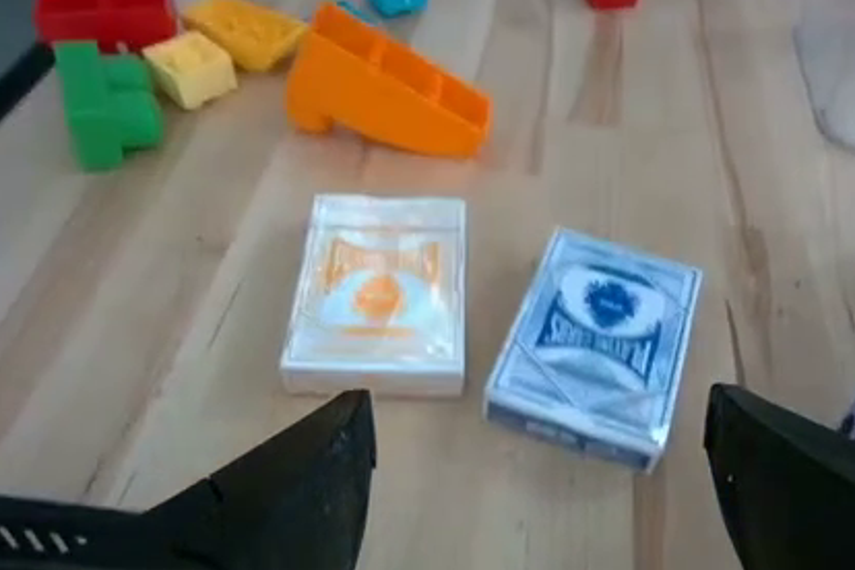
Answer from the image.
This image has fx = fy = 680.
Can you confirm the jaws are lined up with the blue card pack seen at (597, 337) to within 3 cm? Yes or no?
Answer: No.
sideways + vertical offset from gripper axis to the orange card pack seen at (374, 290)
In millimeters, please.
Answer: 57 mm left; 29 mm down.
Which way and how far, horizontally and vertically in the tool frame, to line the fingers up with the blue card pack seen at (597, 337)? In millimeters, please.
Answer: 30 mm right; 43 mm down.
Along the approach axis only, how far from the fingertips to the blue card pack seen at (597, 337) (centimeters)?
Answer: 14.4 cm.
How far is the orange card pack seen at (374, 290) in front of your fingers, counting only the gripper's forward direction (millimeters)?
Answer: 157 mm.
